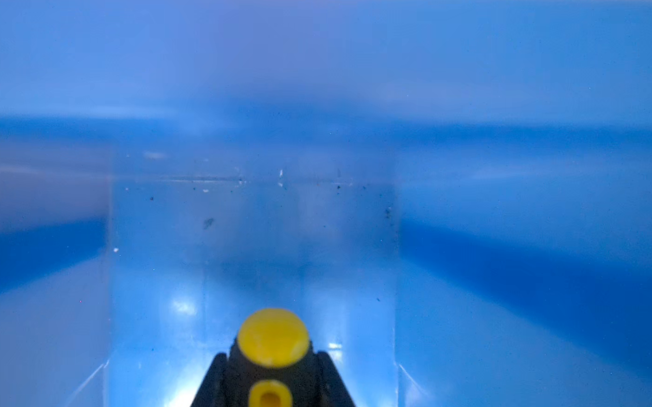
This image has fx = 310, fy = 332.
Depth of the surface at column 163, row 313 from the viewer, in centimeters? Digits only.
12.7
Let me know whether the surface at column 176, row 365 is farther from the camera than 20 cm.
No
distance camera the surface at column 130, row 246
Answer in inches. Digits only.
4.8
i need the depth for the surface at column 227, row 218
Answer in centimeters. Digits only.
13.0
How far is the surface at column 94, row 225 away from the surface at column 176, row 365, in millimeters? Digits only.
66
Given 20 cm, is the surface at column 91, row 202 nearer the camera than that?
Yes
